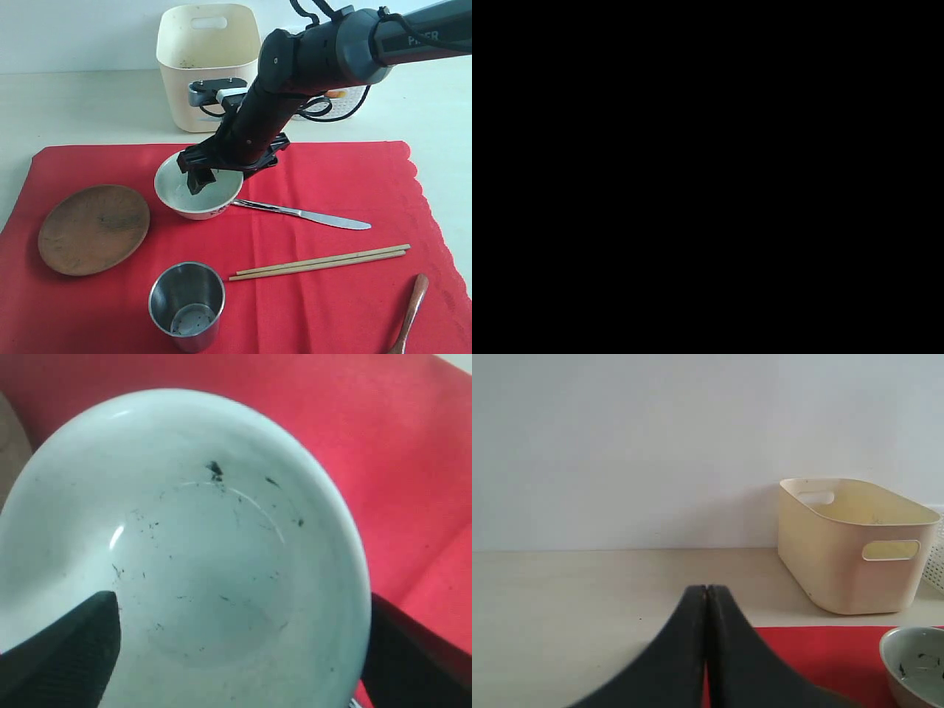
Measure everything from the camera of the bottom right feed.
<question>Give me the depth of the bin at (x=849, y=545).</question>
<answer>46.2cm.</answer>
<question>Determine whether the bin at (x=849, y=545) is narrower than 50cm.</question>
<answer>Yes.</answer>
